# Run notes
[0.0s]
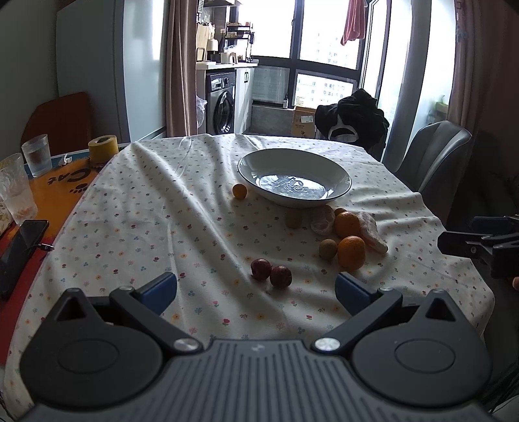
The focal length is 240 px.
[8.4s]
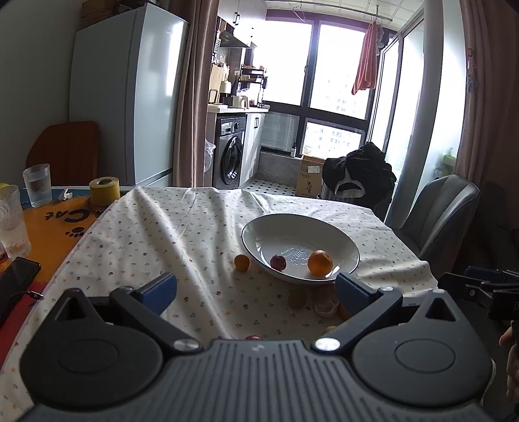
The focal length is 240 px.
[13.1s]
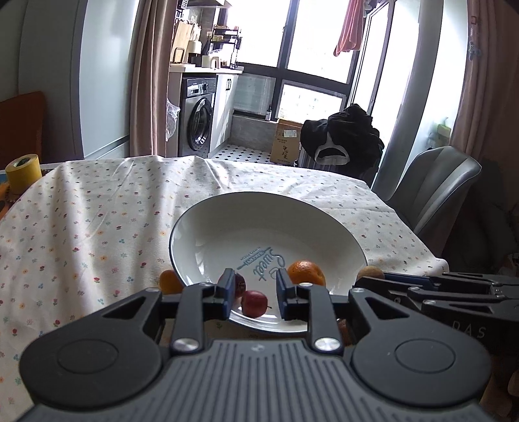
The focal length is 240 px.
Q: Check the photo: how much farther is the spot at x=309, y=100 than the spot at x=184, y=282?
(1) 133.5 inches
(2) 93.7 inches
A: (2) 93.7 inches
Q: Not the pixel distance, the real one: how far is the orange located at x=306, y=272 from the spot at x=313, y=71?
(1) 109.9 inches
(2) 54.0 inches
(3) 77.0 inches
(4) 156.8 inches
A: (1) 109.9 inches
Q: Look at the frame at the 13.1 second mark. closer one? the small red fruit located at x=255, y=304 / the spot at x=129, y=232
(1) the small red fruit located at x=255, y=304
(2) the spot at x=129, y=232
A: (1) the small red fruit located at x=255, y=304
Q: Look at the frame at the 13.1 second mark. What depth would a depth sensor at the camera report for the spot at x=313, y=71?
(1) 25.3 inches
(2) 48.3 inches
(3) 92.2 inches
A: (3) 92.2 inches
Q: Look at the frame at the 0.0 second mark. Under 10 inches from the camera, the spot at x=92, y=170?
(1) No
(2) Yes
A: (1) No
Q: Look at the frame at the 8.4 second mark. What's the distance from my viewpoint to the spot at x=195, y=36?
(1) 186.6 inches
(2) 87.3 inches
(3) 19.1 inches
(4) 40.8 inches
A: (4) 40.8 inches
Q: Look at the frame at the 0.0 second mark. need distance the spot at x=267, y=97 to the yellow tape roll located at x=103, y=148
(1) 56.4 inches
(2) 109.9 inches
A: (2) 109.9 inches
